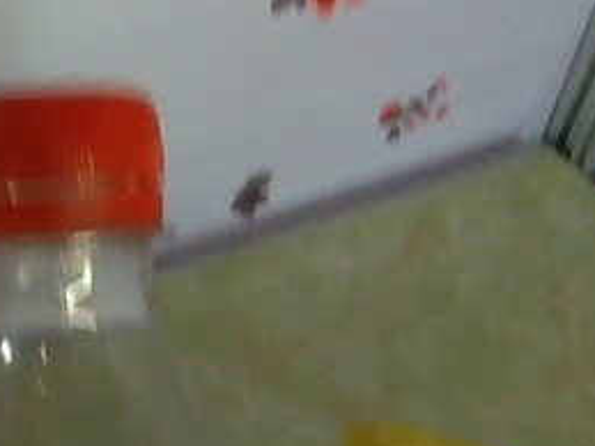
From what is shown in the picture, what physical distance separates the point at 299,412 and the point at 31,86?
0.240 meters

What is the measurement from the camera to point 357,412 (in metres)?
0.546

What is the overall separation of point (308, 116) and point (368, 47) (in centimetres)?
6.0

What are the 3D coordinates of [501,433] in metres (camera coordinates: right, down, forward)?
(0.113, 0.118, 0.557)

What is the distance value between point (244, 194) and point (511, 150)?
0.256 meters

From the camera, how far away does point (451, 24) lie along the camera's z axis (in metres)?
0.640

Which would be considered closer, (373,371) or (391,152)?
(373,371)

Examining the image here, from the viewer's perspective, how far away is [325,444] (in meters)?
0.527

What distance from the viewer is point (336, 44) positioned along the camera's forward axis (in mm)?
585

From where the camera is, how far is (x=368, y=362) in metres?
0.575

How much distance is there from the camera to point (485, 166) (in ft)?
2.426

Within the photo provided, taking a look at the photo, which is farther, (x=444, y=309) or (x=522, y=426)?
(x=444, y=309)

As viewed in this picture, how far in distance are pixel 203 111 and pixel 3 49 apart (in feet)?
0.482

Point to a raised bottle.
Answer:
(56,334)

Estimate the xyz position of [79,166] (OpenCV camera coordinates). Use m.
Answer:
(-0.027, -0.007, 0.111)

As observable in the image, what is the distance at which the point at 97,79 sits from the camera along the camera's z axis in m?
0.488

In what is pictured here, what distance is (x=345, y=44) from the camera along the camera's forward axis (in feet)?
1.938

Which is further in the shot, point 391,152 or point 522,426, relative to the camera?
point 391,152
